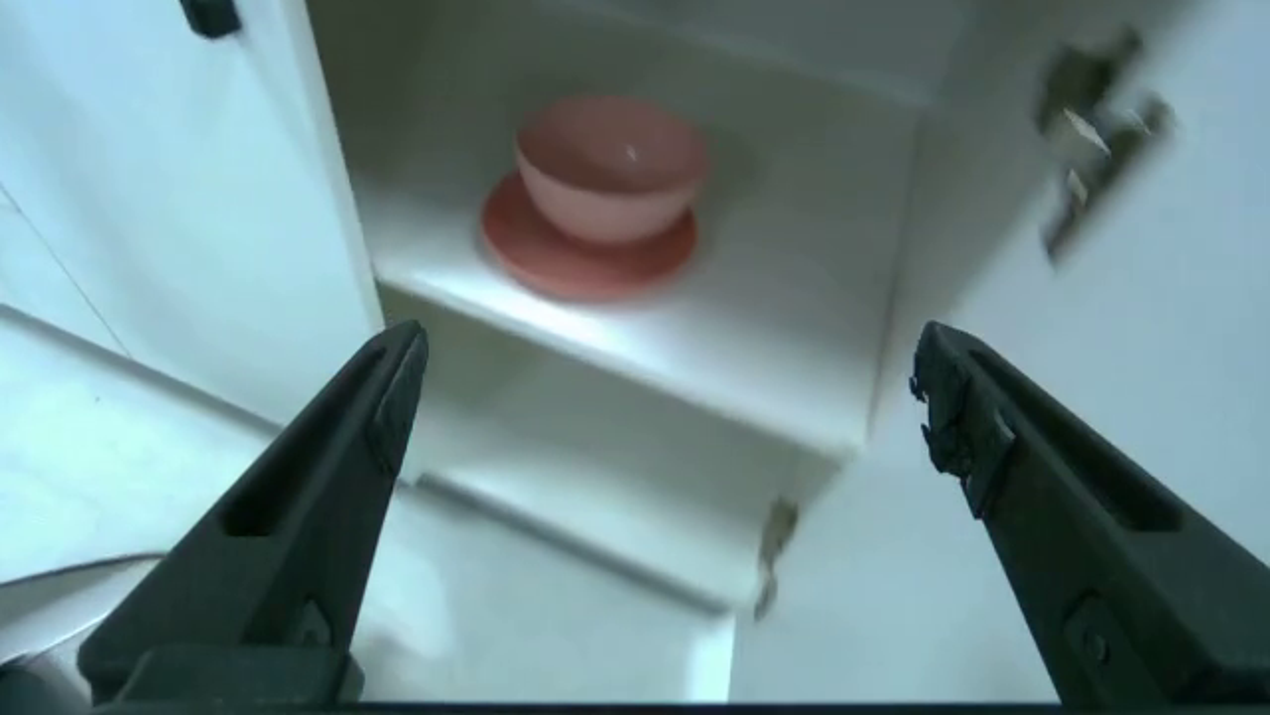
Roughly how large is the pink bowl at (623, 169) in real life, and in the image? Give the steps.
True size ≈ 13.2 cm
Opposite edges: (520, 169), (705, 169)
Size in pixels = 705 - 520 = 185 px
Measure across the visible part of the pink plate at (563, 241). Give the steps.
True size ≈ 15.1 cm
Opposite edges: (483, 222), (678, 268)
Size in pixels = sqrt((678 - 483)^2 + (268 - 222)^2) = 200 px
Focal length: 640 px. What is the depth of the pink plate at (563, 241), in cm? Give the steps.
Distance from the camera = focal length * true size / size in pixels = 640 * 15.1 / 200 = 48.3 cm
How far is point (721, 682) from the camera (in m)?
0.673
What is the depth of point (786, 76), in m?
0.687
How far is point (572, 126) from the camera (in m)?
0.506
